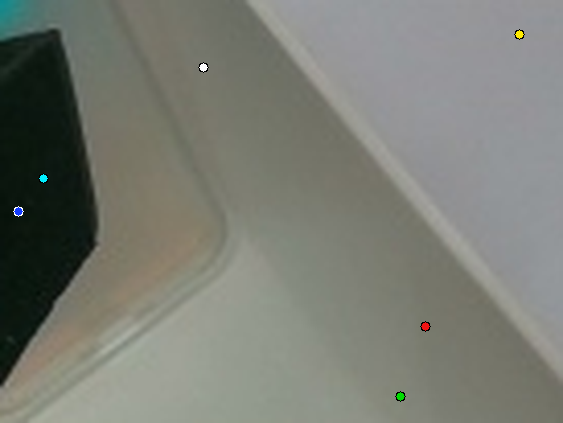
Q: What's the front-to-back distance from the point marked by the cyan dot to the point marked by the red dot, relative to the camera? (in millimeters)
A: 82
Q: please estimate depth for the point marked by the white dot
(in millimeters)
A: 212
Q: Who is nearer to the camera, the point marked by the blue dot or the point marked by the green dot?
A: point marked by the blue dot
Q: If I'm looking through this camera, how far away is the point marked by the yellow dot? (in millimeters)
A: 287
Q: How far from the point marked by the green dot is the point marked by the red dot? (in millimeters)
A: 44
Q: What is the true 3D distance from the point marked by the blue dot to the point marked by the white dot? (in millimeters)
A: 133
